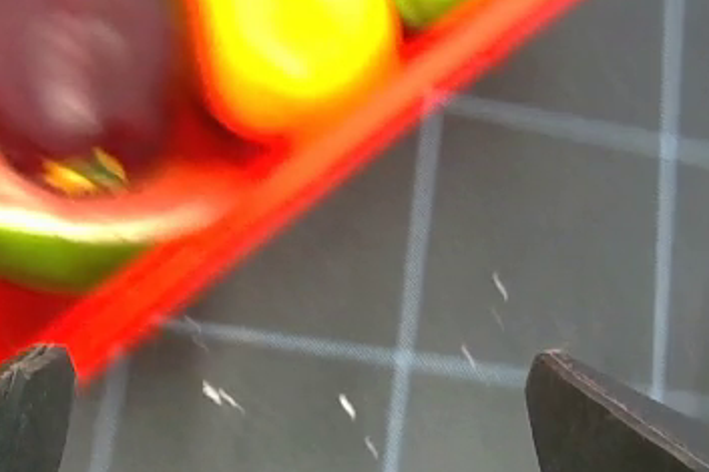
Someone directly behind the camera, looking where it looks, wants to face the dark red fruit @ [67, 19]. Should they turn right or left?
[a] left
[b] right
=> a
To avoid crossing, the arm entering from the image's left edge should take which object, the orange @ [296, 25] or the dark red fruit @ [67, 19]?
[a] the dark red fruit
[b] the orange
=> a
